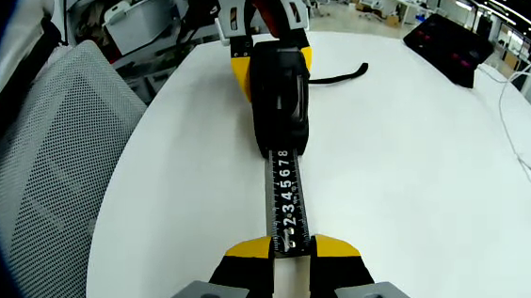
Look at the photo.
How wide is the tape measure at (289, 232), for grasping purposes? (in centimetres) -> 2.2 cm
